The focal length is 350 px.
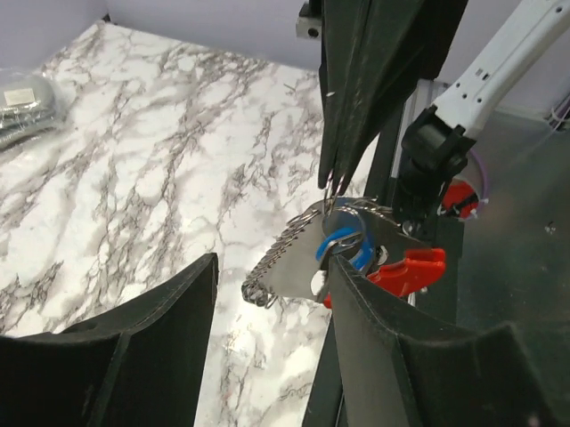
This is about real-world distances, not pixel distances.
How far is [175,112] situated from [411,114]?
0.461 m

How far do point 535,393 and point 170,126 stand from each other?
0.679 m

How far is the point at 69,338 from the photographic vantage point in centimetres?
6.0

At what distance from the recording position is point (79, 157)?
0.589 metres

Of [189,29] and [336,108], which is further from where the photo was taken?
[189,29]

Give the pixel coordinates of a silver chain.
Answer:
(257, 291)

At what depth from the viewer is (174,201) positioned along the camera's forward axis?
549 millimetres

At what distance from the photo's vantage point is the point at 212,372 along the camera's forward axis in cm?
41.7

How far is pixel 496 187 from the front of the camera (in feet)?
1.951

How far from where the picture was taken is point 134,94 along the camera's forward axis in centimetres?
68.3

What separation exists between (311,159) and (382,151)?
135 millimetres

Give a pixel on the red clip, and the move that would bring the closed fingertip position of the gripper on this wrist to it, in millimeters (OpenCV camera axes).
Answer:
(411, 270), offset (73, 10, 38)

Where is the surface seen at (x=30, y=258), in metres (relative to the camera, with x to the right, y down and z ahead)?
(-0.361, 0.057, 0.485)

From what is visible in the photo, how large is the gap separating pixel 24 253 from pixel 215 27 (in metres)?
0.608

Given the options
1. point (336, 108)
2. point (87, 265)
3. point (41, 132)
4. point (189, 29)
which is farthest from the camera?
point (189, 29)

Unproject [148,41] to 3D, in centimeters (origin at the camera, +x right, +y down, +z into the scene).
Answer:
(-31.6, -40.1, 78.5)

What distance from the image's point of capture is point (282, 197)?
22.18 inches

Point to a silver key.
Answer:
[298,267]

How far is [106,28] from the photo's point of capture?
80.9 centimetres

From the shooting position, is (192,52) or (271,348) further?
(192,52)

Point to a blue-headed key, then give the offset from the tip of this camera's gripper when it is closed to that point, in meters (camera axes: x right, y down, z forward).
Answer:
[364, 256], offset (0.045, 0.001, 0.025)
